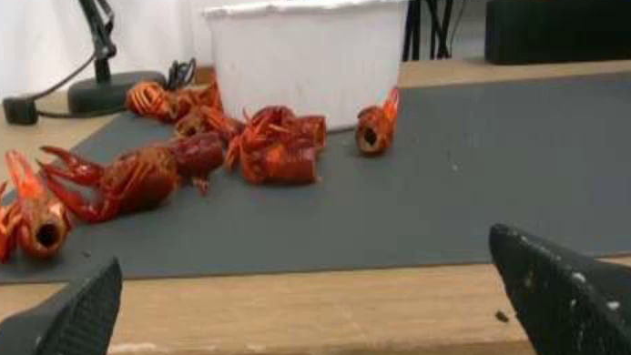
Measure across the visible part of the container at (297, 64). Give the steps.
Actual span ~ 18.1 cm
Endpoints: (215, 72), (400, 56)
Span in the image = sqrt((400 - 215)**2 + (72 - 56)**2) = 186 px
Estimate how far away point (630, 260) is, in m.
0.199
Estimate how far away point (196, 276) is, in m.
0.226
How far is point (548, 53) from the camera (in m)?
0.651
